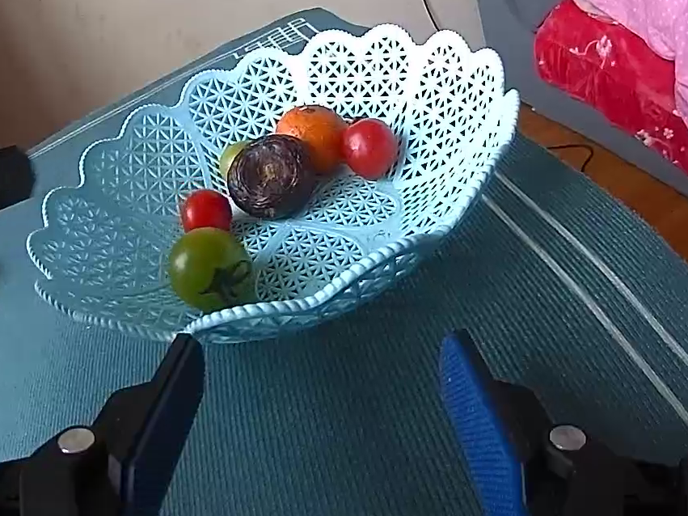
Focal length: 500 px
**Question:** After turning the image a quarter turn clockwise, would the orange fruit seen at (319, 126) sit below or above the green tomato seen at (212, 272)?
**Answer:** Below.

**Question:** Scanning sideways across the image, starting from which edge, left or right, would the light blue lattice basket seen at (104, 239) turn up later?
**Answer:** Right.

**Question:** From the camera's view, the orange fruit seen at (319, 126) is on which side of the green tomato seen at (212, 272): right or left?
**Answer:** Right.

